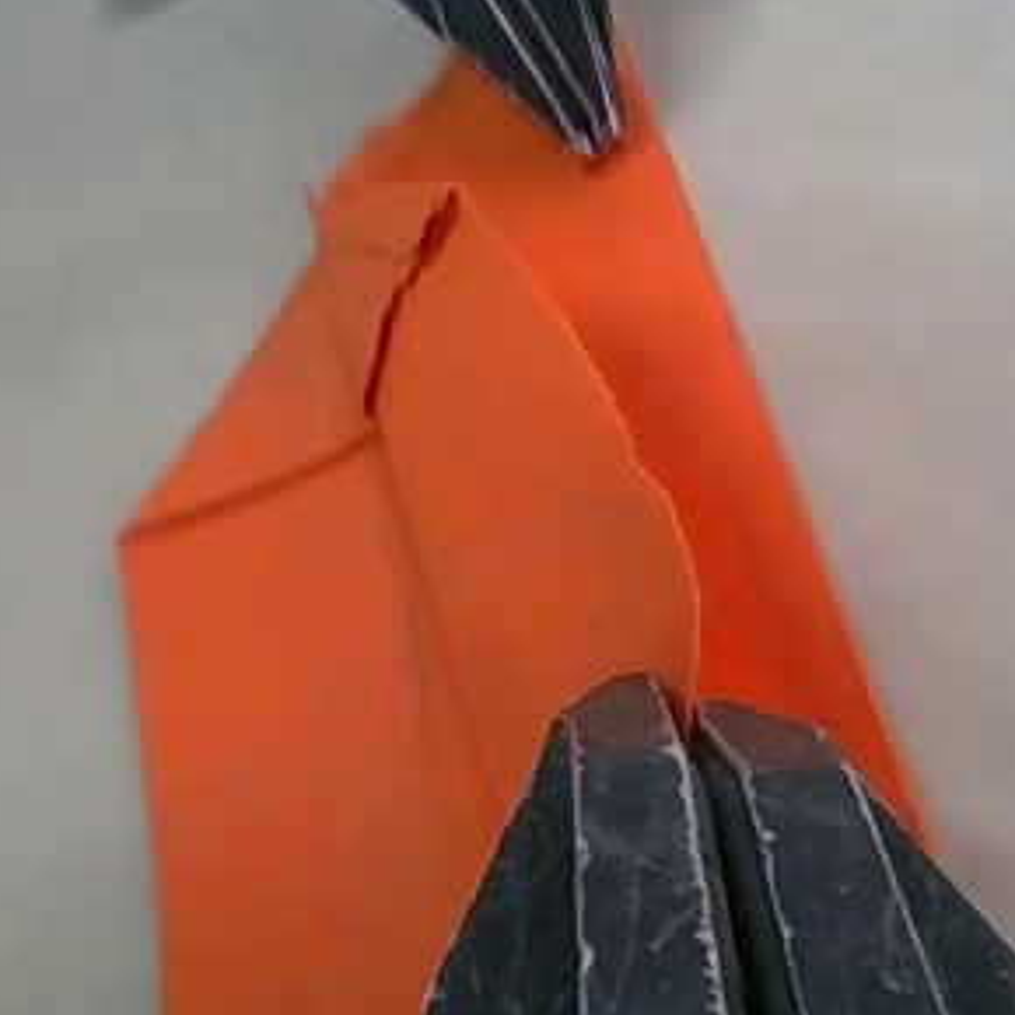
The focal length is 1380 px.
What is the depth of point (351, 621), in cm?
13.0
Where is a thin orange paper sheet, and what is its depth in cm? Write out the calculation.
Position in the image: (484, 488)
Endpoints: (140, 712), (784, 465)
Span in pixels = √((784 − 140)² + (712 − 465)²) = 690 px
True span ≈ 6.7 cm
Distance = focal length × true span ÷ span in pixels = 1380 × 6.7 ÷ 690 = 13.4 cm
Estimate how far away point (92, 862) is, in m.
0.13
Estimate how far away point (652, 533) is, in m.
0.12
